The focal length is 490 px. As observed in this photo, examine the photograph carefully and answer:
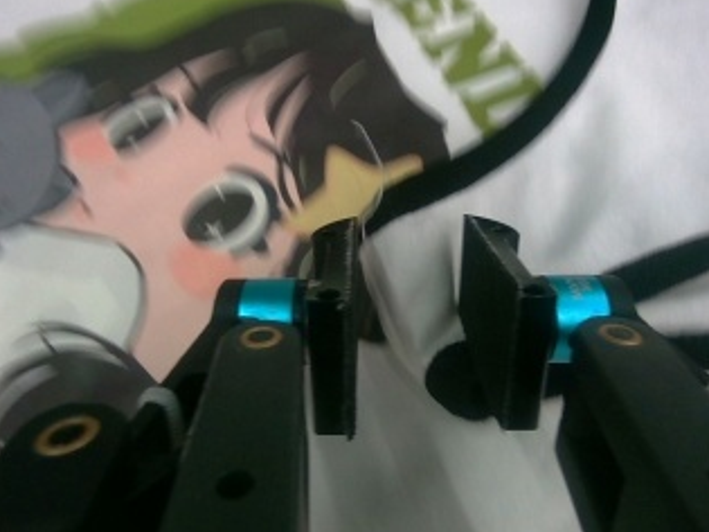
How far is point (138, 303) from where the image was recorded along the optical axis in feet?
0.40

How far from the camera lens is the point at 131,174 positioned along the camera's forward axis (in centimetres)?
13.9

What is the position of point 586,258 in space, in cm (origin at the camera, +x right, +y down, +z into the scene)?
(5.4, -0.2, 11.4)

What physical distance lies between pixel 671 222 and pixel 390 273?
2.71 inches

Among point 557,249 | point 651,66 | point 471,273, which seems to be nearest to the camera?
point 471,273

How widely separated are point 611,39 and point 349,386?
5.41 inches

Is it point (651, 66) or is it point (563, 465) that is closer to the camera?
point (563, 465)

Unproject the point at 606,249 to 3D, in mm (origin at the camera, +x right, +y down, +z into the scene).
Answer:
(60, -4, 114)

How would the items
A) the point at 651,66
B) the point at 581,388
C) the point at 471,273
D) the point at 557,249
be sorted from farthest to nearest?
1. the point at 651,66
2. the point at 557,249
3. the point at 471,273
4. the point at 581,388

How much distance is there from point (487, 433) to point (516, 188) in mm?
61

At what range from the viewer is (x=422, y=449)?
100 mm

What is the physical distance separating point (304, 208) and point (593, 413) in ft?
0.28

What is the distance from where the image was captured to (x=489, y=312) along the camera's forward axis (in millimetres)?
84

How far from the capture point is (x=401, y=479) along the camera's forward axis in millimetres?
98

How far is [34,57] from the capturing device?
16.7 centimetres

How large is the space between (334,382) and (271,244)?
56mm

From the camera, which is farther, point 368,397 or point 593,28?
point 593,28

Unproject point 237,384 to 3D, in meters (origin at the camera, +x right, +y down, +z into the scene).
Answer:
(-0.015, 0.015, 0.062)

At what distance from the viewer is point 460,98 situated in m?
0.14

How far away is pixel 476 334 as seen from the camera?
90 mm

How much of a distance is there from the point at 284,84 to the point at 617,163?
0.10 metres

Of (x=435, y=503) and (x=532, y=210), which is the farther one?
(x=532, y=210)

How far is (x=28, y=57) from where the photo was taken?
16.7 centimetres
